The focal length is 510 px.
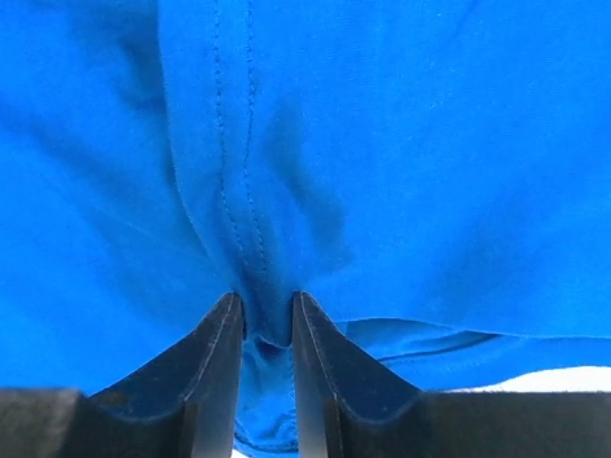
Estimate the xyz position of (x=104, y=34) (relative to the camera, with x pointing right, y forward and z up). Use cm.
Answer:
(-5.0, 12.3, 4.8)

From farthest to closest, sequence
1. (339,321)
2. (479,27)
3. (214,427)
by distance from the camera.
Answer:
1. (339,321)
2. (479,27)
3. (214,427)

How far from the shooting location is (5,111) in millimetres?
132

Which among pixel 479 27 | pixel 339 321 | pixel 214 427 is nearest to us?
pixel 214 427

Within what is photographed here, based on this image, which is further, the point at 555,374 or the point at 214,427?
the point at 555,374

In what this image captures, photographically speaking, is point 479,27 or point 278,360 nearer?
point 479,27

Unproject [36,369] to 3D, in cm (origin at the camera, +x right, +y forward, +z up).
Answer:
(-9.5, 17.3, -5.0)

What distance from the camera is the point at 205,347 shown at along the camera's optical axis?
0.321ft

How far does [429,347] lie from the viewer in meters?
0.17

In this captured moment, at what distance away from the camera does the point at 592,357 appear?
17.5cm

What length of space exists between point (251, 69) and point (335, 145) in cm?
2.8

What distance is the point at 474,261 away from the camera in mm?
152

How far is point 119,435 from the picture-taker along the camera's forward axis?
0.04 metres

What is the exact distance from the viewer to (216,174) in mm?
129

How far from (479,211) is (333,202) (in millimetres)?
42

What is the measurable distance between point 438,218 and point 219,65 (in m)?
0.07

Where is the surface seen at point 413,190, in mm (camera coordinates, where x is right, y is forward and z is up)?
(29, 139, 10)

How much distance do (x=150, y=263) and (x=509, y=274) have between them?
0.354 feet

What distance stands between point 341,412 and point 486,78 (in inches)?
3.66

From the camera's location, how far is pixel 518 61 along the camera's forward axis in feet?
0.40

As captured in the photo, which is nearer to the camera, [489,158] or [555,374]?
[489,158]

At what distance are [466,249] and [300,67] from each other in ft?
0.24

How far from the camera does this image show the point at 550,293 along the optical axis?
152 millimetres
